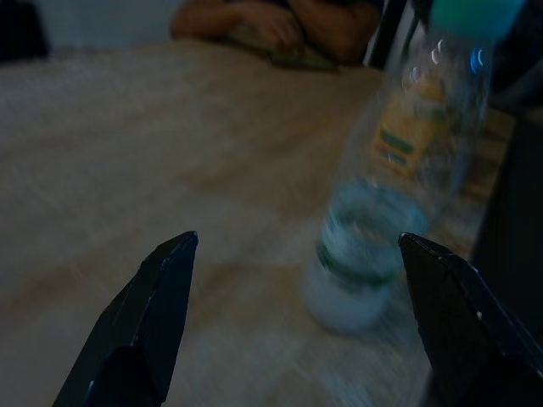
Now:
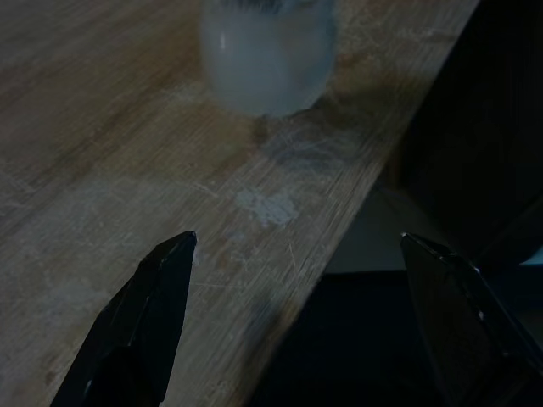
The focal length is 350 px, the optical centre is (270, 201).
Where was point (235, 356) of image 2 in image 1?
out of view
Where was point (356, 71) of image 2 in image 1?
hidden
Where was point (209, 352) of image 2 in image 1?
out of view
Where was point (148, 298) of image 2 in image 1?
on the gripper
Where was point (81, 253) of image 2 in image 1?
out of view
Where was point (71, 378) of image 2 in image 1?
on the gripper
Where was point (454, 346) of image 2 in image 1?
on the gripper
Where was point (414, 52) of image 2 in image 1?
hidden
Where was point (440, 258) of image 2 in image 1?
on the gripper
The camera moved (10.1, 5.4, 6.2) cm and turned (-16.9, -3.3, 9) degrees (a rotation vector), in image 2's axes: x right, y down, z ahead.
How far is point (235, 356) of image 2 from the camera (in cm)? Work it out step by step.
Same point in image 1: out of view, so can't triangulate
Depth ≈ 14.4 cm
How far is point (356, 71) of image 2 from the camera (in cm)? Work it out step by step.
Same point in image 1: hidden, so can't triangulate
Depth ≈ 24.5 cm
